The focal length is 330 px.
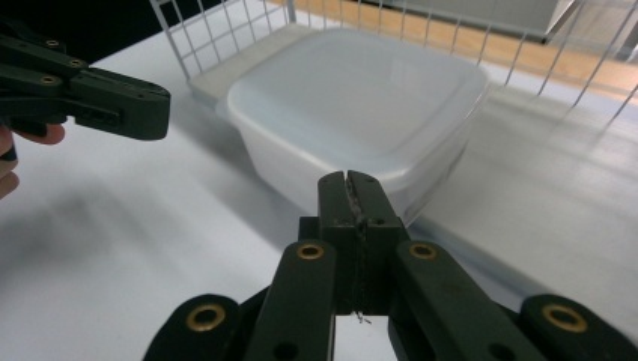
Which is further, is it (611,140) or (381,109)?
(611,140)

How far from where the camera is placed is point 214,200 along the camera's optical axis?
0.796 ft

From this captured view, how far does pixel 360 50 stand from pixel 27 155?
1.038 feet

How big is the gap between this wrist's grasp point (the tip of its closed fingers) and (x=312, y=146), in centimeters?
5.0

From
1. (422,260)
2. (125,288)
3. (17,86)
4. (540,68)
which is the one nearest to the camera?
(422,260)

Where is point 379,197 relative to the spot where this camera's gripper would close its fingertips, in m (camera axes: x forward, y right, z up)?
(-0.024, 0.008, 0.002)

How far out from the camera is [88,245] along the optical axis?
0.229 meters

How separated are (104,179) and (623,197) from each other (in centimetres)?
36.4

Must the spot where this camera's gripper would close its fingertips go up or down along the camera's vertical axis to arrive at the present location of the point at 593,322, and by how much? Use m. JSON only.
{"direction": "down", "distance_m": 0.017}

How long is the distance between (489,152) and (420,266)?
0.186 meters

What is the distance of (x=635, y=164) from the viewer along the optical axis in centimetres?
20.0

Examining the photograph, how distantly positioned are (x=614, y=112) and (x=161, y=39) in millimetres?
487

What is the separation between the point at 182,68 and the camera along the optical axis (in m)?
0.328

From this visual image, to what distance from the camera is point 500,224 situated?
0.184m

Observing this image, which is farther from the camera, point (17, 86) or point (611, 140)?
point (611, 140)

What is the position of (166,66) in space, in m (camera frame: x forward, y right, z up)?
(0.383, -0.179, 0.133)

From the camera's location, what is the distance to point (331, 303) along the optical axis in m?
0.057

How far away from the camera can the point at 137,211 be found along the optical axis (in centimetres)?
24.5

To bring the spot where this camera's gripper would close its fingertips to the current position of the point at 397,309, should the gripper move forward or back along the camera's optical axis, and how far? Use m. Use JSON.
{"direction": "back", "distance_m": 0.041}

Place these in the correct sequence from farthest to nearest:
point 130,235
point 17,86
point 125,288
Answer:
1. point 130,235
2. point 125,288
3. point 17,86

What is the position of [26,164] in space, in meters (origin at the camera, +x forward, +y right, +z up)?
(0.293, -0.264, 0.014)

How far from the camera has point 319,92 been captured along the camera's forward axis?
0.599 feet

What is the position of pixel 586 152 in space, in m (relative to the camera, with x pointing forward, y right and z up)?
(0.211, 0.174, 0.018)

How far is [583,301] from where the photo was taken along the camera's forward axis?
15.3 cm

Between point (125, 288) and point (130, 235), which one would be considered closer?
point (125, 288)

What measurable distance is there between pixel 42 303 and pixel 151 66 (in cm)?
28.2

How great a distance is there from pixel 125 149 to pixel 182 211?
104mm
